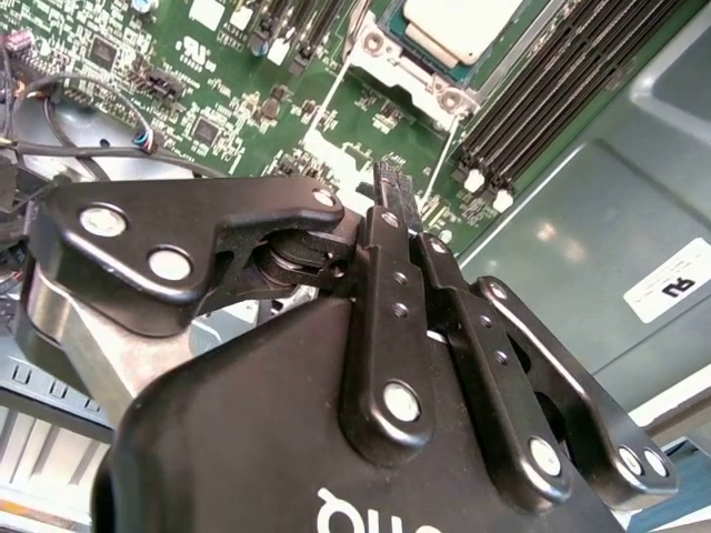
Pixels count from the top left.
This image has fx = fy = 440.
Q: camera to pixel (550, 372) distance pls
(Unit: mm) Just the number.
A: 108
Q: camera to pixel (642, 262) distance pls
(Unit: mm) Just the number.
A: 164
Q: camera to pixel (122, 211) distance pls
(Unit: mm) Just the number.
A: 74
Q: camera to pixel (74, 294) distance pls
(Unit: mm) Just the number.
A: 69
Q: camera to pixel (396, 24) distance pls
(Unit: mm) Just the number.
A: 202
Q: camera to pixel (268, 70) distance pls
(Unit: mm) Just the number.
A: 220
